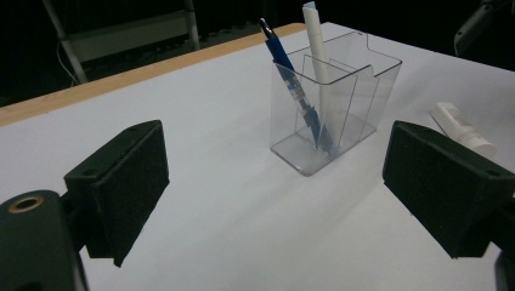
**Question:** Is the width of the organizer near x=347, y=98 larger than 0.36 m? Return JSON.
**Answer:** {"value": false}

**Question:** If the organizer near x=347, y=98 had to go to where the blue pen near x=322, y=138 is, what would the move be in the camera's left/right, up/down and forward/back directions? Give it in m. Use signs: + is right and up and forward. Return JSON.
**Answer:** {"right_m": -0.020, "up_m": -0.034, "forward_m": 0.010}

